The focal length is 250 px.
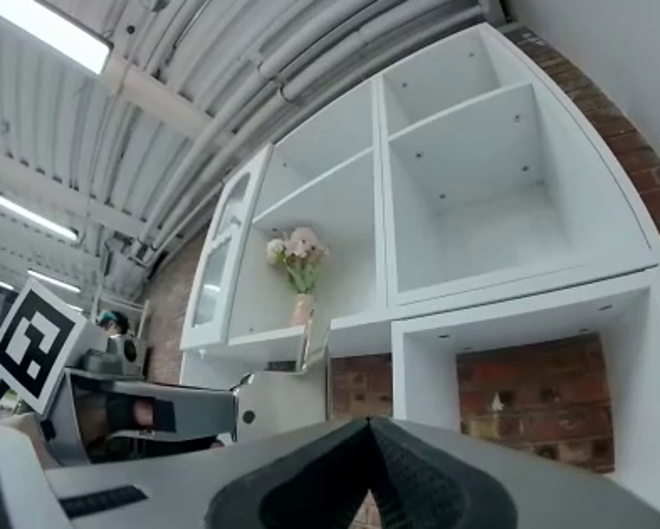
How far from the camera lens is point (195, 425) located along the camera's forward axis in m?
0.132

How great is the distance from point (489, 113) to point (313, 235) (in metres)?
0.464

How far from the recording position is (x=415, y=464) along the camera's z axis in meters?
0.062

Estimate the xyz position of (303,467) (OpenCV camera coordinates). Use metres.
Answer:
(-0.010, 0.059, 0.061)

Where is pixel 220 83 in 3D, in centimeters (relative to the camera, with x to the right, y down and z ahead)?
(-77.3, -124.6, 154.9)

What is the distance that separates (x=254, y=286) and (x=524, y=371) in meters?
0.643

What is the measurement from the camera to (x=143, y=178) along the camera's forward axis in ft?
7.872

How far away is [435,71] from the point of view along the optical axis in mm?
537

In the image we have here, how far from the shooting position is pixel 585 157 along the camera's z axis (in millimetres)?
199

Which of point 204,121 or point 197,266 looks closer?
point 204,121

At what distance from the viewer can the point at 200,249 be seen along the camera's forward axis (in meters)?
2.232

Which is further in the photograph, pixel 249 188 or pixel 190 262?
pixel 190 262

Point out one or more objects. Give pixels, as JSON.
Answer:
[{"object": "strip", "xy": [308, 346]}]

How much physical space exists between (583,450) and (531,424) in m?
0.114

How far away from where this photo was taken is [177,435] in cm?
12.6

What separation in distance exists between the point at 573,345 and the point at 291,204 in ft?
2.207

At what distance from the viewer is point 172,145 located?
2070mm

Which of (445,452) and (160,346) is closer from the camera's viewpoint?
(445,452)
